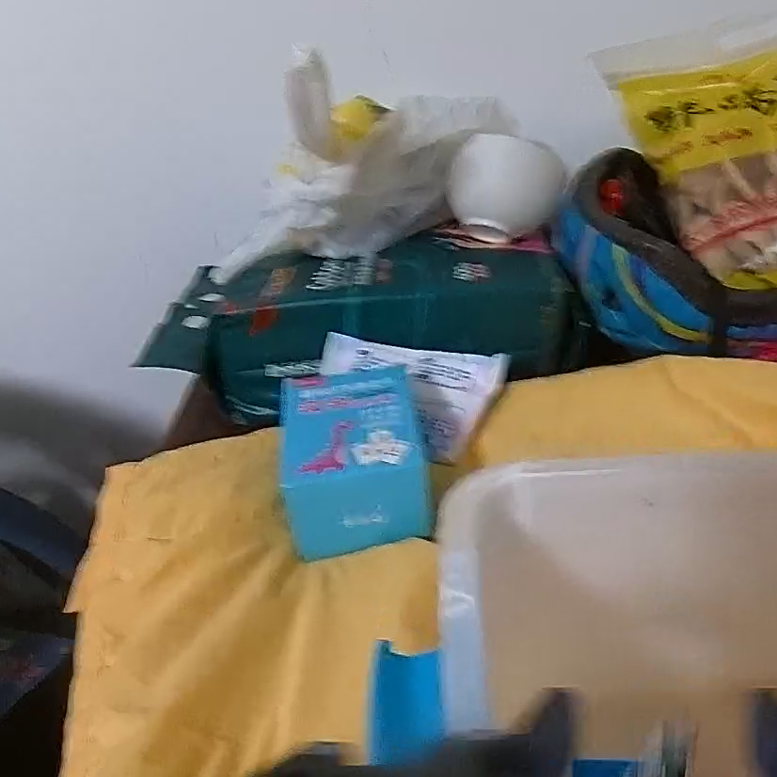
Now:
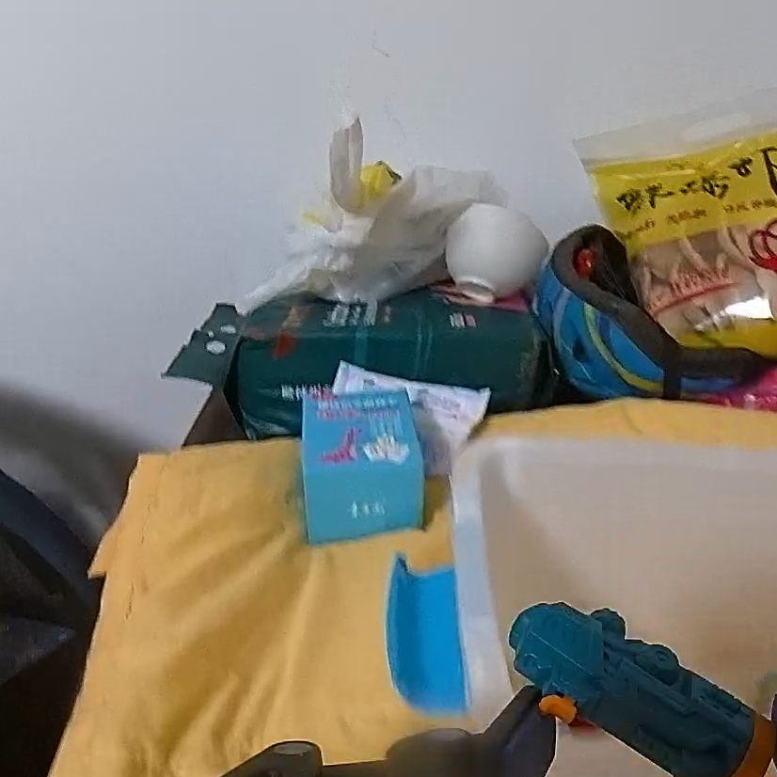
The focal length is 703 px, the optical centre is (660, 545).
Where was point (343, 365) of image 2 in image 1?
[333, 336]
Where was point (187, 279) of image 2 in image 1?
[166, 245]
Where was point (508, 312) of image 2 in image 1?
[526, 255]
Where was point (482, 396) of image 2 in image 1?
[495, 362]
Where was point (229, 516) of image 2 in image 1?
[206, 540]
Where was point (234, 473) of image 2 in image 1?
[212, 484]
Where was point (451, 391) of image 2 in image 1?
[460, 359]
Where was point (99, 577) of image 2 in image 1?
[74, 616]
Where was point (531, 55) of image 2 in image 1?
out of view
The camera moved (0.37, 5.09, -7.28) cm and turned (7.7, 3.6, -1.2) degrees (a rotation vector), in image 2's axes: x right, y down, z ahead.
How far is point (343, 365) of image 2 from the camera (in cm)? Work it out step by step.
Same point in image 1: (333, 336)
Lens distortion: too large to triangulate
Depth: about 49.2 cm
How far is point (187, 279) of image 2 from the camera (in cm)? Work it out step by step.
Same point in image 1: (166, 245)
Lens distortion: too large to triangulate
Depth: about 55.8 cm
